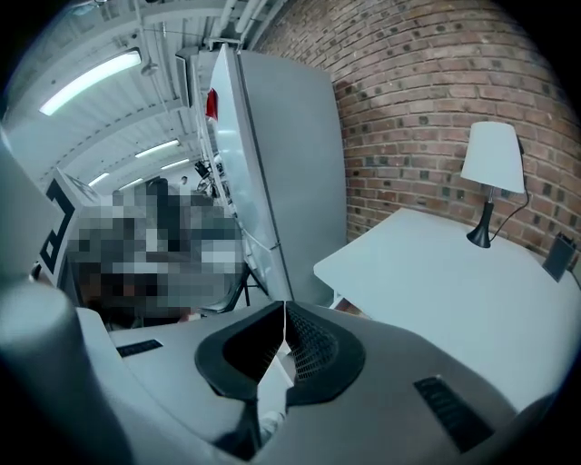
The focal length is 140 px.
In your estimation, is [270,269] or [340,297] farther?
[270,269]

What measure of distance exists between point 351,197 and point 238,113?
74.5 centimetres

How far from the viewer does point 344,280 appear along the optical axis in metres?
0.285

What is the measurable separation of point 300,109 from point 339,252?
58.4cm

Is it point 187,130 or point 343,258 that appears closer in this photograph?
point 343,258

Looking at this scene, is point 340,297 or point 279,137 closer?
point 340,297

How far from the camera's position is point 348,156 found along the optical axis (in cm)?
70.8

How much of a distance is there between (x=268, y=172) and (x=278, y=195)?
0.320 ft

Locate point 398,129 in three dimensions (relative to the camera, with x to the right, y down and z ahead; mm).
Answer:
(489, -457, 423)

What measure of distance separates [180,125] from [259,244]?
395.9 cm

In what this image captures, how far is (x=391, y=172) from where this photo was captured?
544 mm

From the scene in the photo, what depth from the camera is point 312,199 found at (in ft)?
2.051

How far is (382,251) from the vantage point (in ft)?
1.114

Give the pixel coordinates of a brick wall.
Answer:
(428, 82)

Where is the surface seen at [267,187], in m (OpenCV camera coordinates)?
(-0.079, -0.166, 0.490)

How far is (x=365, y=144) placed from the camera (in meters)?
0.591

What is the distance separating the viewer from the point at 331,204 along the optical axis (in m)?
0.709

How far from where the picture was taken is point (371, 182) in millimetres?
656
